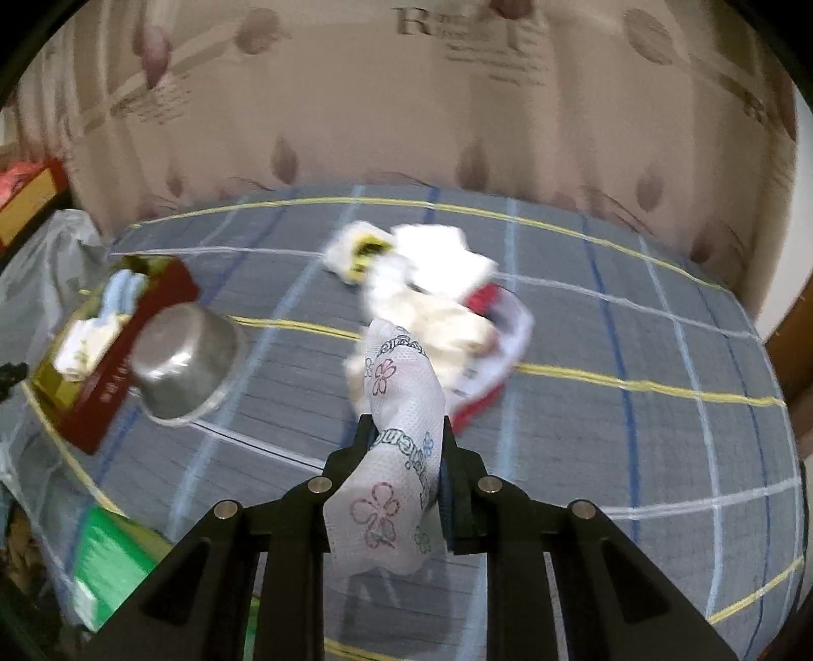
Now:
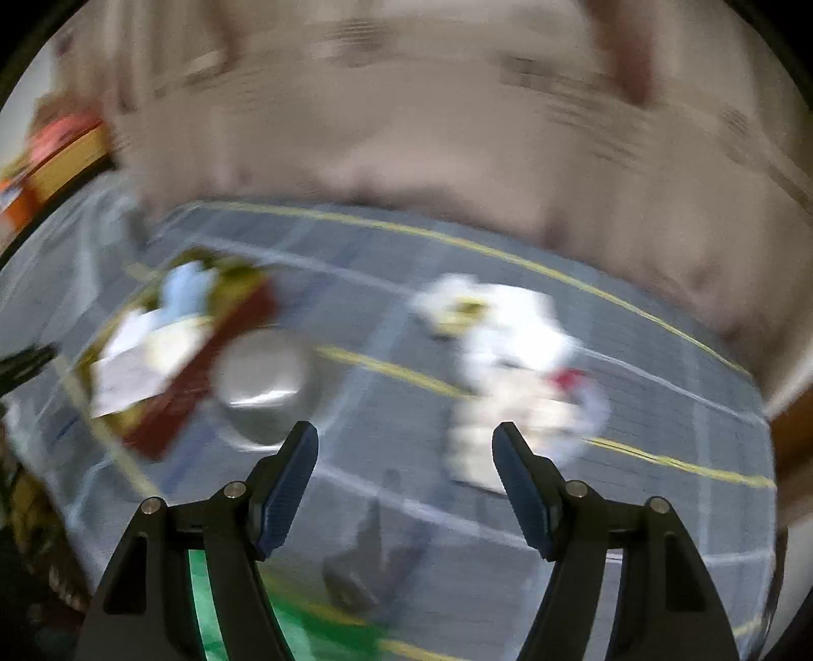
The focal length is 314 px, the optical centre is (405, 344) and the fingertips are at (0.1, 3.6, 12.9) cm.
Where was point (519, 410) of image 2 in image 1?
[410, 334]
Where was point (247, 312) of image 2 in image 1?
[160, 298]
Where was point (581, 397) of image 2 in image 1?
[499, 315]
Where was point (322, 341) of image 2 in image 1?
[235, 313]
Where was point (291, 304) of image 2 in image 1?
[209, 287]
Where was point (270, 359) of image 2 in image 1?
[172, 331]
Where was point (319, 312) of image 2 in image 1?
[234, 288]
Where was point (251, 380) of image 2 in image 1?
[153, 353]
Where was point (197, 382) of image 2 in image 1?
[125, 369]
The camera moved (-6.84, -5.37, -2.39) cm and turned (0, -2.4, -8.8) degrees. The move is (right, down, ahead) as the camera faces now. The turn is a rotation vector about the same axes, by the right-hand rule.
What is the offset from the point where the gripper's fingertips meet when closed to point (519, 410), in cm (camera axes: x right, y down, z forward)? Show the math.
In image 1: (410, 334)
Lens distortion: too large to triangulate
Estimated depth ≈ 21.4 cm
Right of the camera ≈ 8.3 cm
Down from the camera ≈ 4.8 cm
Offset = (right, down, depth) − fingertips = (8.3, 4.8, 21.4) − (0.1, 3.6, 12.9) = (8.2, 1.2, 8.5) cm
Would the fingertips close on that exact spot? no
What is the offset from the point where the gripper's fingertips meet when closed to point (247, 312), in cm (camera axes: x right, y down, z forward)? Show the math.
In image 1: (160, 298)
Lens distortion: too large to triangulate
Estimated depth ≈ 29.0 cm
Right of the camera ≈ -16.1 cm
Down from the camera ≈ -3.3 cm
Offset = (right, down, depth) − fingertips = (-16.1, -3.3, 29.0) − (0.1, 3.6, 12.9) = (-16.2, -6.9, 16.1) cm
Would the fingertips close on that exact spot? no
